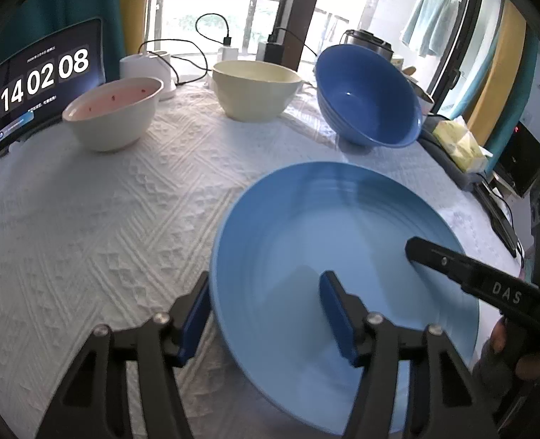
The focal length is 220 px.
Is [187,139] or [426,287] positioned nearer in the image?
[426,287]

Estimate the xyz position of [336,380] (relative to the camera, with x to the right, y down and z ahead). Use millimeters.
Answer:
(35, 84, 88)

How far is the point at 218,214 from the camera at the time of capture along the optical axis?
0.165 meters

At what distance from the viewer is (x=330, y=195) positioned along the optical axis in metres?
0.171

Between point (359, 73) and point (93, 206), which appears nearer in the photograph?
point (93, 206)

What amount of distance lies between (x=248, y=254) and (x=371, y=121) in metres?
0.294

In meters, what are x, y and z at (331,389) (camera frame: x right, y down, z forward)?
(0.032, 0.086, 0.083)

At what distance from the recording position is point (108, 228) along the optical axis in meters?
0.134

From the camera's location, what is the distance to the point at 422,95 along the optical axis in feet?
1.013

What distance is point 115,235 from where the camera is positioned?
132mm

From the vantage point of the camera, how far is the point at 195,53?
4.654ft

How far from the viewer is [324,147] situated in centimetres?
25.8

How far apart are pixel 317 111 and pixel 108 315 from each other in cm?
38.3

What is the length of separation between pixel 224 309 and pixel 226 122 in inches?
9.14

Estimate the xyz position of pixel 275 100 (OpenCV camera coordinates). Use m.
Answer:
(0.007, -0.141, 0.233)

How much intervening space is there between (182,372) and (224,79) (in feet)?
0.887

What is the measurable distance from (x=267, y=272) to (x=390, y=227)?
0.115 metres

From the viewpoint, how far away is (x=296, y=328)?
0.354 feet

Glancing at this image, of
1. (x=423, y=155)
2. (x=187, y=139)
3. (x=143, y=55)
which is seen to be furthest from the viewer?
(x=423, y=155)

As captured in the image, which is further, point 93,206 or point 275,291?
point 93,206

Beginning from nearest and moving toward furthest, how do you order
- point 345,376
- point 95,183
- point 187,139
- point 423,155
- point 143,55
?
point 345,376, point 95,183, point 187,139, point 143,55, point 423,155

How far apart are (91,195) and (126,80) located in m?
0.168

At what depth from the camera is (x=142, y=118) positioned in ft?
0.563
